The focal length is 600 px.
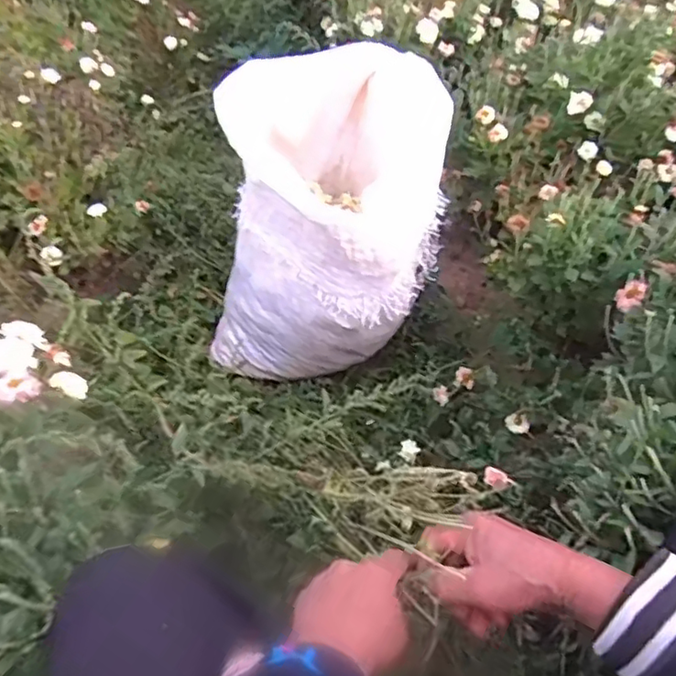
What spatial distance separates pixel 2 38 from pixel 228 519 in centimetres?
78.7

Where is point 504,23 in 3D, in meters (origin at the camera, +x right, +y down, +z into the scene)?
(0.329, -0.622, 1.186)

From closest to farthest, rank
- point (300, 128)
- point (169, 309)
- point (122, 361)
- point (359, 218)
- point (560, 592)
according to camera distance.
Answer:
point (560, 592) < point (359, 218) < point (122, 361) < point (300, 128) < point (169, 309)

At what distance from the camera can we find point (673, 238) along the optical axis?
714 millimetres

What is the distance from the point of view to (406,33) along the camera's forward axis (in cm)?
114.5

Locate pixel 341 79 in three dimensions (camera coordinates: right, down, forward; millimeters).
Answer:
(4, -361, 837)

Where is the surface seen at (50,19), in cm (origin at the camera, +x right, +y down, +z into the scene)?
(-52.3, -58.0, 109.3)

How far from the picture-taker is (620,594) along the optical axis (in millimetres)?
382

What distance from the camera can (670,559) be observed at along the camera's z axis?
37.9 centimetres

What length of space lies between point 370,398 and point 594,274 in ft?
1.026

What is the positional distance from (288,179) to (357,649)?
0.500m

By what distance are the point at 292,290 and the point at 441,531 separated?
0.458 metres

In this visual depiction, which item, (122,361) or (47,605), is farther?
(122,361)

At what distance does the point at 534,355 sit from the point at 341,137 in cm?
44.0

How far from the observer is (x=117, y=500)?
21.58 inches

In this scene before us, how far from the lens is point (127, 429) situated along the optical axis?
79.7 centimetres

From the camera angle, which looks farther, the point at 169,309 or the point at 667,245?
the point at 169,309

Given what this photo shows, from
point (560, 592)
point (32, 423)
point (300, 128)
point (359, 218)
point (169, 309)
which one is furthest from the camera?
point (169, 309)

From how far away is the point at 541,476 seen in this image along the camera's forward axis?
2.381 ft

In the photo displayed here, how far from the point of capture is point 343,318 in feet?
2.607

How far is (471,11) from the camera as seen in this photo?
1.218 meters

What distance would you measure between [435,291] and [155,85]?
3.704 feet

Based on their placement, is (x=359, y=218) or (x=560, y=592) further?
(x=359, y=218)
